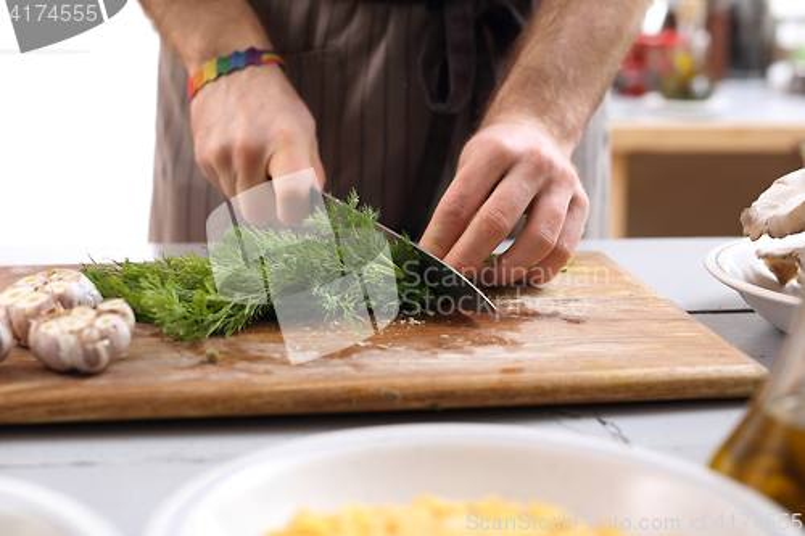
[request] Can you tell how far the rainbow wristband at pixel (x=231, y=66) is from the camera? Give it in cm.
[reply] Approximately 83.7 centimetres.
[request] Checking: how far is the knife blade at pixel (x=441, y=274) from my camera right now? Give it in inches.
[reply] 27.7 inches.
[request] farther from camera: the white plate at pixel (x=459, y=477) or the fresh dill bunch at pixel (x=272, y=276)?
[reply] The fresh dill bunch lies farther out.
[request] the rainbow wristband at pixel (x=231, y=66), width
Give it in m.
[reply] About 0.010 metres, judging by the image.
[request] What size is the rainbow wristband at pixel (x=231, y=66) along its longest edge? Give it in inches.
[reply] Around 2.8 inches, longest side.
